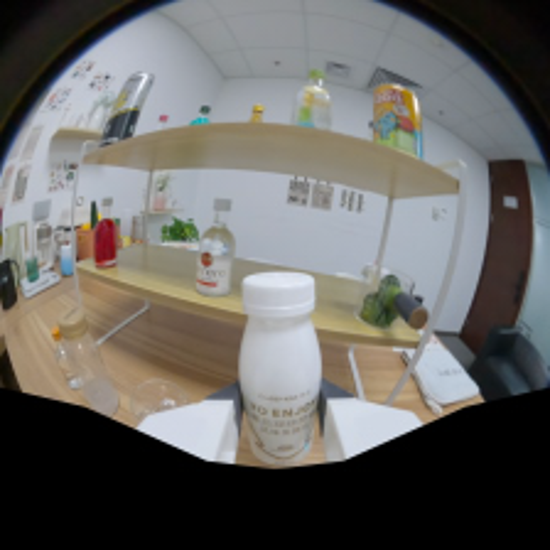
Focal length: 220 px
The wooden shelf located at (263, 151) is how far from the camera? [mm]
204 millimeters
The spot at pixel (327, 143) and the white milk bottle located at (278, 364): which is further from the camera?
The spot at pixel (327, 143)
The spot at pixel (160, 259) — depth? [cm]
31.3 centimeters
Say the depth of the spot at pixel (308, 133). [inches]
5.6 inches
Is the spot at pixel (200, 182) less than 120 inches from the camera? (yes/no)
Yes
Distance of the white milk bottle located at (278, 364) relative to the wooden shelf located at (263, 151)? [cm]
20.9 centimeters
